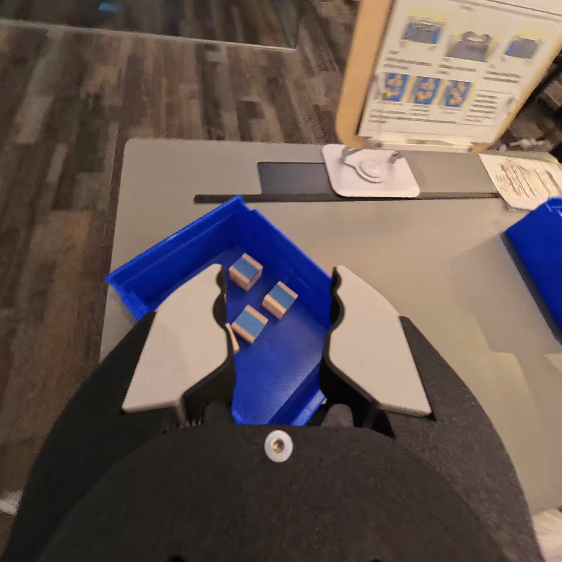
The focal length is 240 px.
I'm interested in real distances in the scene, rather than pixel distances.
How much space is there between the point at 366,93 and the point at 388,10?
8.2 centimetres

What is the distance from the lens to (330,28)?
2496 mm

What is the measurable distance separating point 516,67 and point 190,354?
61.5 cm

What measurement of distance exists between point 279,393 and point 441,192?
0.61 meters

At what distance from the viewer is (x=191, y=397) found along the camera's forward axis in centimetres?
6.3

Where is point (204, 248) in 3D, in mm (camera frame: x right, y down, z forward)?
(-123, -52, 380)

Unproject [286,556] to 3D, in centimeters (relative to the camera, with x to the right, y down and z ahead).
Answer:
(0.1, 4.3, 3.7)

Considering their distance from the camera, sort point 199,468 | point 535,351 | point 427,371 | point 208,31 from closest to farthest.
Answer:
1. point 199,468
2. point 427,371
3. point 535,351
4. point 208,31

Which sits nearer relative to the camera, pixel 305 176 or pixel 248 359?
pixel 248 359

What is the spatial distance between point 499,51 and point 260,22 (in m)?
3.01

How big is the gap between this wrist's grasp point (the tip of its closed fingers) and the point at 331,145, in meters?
0.57

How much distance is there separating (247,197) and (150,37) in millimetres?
2551

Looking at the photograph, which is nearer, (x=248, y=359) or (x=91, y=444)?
(x=91, y=444)

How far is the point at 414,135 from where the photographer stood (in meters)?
0.41

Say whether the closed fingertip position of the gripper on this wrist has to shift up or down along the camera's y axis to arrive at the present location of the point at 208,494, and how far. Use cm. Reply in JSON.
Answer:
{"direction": "down", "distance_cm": 4.6}

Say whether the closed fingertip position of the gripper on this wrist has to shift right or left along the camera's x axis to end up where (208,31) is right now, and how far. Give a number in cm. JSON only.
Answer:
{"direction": "left", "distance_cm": 65.0}

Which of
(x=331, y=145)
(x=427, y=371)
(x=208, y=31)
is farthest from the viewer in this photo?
(x=208, y=31)

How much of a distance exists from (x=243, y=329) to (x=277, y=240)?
14.0 centimetres

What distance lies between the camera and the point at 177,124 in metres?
1.57

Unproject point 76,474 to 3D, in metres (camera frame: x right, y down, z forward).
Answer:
(-0.041, 0.039, 0.048)

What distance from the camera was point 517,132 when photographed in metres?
2.20

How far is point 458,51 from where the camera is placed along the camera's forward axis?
0.34 meters

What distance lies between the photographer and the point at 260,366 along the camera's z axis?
1.180 ft

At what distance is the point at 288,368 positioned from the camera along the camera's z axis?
0.36m

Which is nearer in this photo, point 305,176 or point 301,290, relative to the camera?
point 301,290

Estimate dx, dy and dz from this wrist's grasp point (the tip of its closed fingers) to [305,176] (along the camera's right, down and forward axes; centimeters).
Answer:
(5.8, -23.1, 39.5)

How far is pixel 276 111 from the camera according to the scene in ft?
5.86
